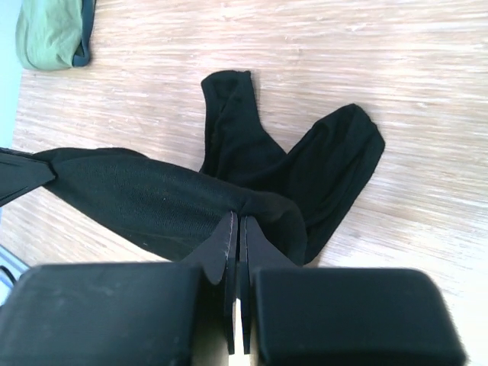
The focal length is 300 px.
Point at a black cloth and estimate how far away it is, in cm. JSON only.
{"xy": [165, 206], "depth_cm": 17.4}
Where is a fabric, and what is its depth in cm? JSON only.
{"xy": [53, 32], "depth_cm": 48.6}
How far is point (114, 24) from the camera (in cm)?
46.9
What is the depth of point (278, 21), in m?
0.32
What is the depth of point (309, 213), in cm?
28.6
